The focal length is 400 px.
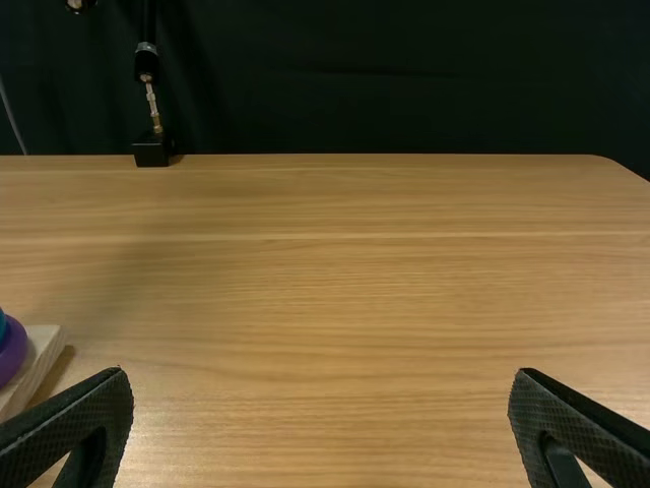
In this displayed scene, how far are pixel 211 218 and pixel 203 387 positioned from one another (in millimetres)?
228

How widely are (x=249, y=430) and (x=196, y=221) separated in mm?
264

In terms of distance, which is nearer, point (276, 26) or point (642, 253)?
point (642, 253)

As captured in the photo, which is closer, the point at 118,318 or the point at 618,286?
the point at 118,318

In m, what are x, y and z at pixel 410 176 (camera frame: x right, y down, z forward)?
(0.127, -0.095, 0.542)

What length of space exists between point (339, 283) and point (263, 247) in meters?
0.09

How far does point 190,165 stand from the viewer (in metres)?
0.57

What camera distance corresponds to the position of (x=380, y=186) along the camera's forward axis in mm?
515

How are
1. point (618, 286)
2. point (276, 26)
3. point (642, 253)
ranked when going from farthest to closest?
1. point (276, 26)
2. point (642, 253)
3. point (618, 286)

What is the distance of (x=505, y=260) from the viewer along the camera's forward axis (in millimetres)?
384

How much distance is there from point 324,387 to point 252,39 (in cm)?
56.8

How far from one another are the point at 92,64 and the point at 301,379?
641 millimetres

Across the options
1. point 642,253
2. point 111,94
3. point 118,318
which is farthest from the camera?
point 111,94

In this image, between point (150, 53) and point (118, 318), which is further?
point (150, 53)

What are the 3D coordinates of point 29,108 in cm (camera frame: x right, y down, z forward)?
(-50.1, -23.9, 67.7)

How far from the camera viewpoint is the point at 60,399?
7.5 centimetres

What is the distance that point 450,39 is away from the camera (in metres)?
0.62

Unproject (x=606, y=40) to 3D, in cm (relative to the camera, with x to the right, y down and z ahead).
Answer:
(45.4, -32.4, 61.5)

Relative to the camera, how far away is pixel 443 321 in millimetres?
317

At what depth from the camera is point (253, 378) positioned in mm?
272

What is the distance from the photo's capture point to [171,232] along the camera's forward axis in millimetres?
424

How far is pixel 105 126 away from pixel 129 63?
12.5 cm

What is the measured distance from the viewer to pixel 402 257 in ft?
1.27
